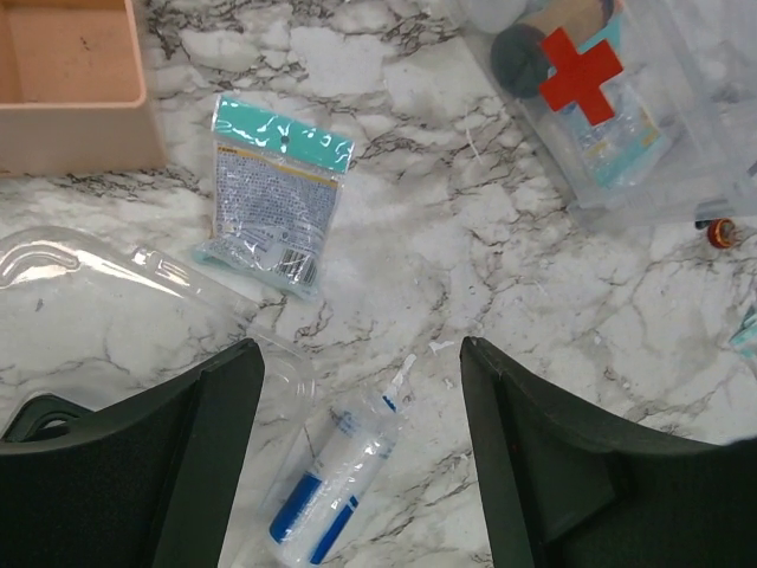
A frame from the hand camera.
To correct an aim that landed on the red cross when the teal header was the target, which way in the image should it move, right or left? left
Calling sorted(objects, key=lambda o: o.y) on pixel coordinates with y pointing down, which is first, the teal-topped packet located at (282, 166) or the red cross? the red cross
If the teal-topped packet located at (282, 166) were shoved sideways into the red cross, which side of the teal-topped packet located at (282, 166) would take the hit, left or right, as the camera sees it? right
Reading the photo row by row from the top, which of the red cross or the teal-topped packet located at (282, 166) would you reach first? the red cross
